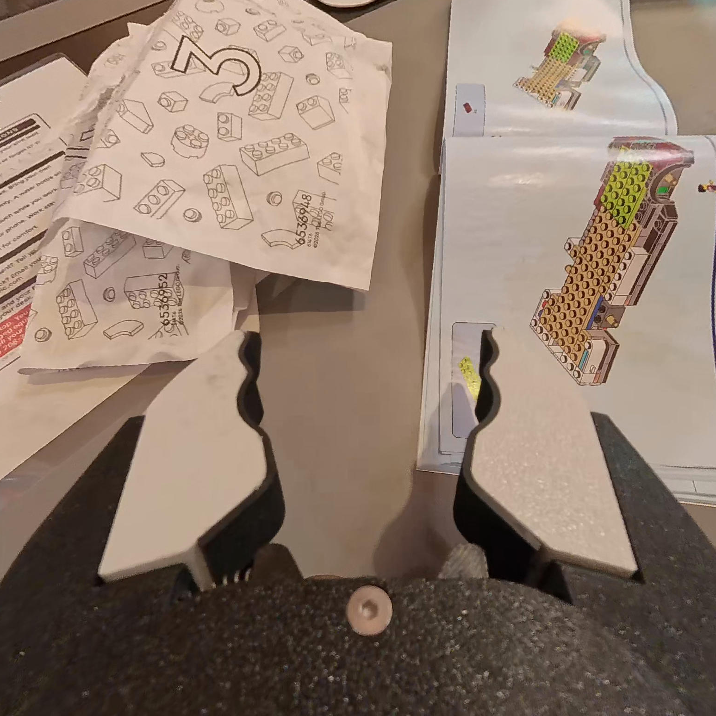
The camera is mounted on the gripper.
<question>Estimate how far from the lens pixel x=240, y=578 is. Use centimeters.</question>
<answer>8.4 centimeters</answer>
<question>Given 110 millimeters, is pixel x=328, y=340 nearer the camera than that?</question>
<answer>nope</answer>
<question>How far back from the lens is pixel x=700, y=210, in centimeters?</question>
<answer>16.2 centimeters</answer>
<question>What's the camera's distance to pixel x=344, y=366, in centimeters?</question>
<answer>18.0 centimeters</answer>
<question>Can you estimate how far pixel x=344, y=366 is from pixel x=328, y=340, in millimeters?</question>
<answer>16 millimeters</answer>
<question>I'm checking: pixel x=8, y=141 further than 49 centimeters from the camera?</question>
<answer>nope</answer>
